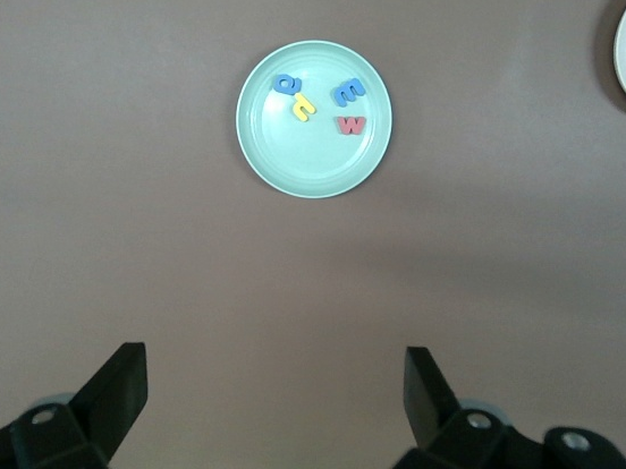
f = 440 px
Looking at this wrist-camera photo, should the end effector go up or down to be pointed right at the green plate at [316, 158]?
Up.
Which way, and how far, should the hand shift sideways to be centered on the green plate at [316, 158]?
27 millimeters to the right.
what's the forward distance to the green plate at [316, 158] from the fingertips along the approach axis
435 millimeters.
